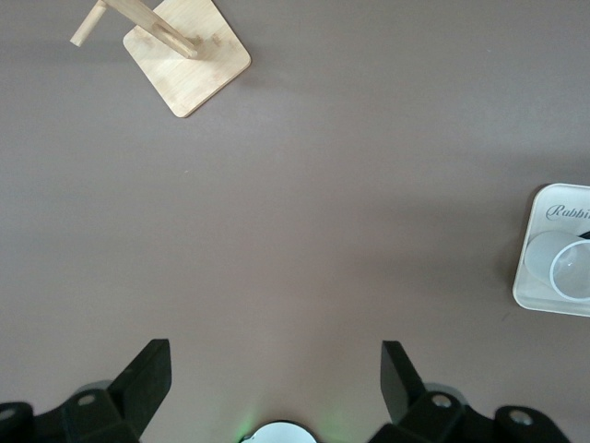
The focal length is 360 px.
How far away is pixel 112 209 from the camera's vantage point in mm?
661

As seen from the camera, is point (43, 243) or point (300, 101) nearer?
point (300, 101)

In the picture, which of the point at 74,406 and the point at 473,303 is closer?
the point at 74,406

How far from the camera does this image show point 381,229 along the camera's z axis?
0.63 m

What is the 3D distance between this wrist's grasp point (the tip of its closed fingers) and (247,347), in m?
0.56

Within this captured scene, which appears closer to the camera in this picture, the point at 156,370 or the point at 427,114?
the point at 156,370

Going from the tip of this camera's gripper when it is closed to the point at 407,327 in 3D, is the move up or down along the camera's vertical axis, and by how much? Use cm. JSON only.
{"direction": "down", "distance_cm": 12.6}

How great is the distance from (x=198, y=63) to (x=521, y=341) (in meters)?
0.75

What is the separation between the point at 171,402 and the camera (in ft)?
2.40

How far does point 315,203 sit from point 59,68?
0.51 meters

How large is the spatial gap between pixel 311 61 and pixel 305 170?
178 mm

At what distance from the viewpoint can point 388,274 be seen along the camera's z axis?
64.2 cm

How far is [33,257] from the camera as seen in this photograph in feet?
2.28

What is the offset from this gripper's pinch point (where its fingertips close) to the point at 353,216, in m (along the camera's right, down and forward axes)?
(0.108, -0.078, 0.463)

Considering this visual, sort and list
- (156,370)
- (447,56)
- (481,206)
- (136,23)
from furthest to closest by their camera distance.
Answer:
(481,206)
(447,56)
(136,23)
(156,370)

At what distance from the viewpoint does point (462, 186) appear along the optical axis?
60.2 centimetres

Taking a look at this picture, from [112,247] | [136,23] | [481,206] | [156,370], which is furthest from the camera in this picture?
[112,247]

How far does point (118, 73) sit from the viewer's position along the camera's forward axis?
0.61m

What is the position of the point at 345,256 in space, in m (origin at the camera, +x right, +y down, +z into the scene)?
(0.085, 0.055, 0.642)

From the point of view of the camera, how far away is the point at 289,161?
618mm

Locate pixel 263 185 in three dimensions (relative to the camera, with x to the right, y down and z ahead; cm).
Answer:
(-6.1, -7.1, 63.0)

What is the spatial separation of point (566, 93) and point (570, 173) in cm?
12.7

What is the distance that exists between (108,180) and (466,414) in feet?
2.27

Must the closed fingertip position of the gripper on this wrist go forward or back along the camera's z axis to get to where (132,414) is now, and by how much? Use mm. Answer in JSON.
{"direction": "back", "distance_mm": 47}

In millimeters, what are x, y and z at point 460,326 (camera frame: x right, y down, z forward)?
(297, 184, 649)

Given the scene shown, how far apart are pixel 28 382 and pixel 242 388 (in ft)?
1.52

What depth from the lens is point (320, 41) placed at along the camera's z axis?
1.896 ft
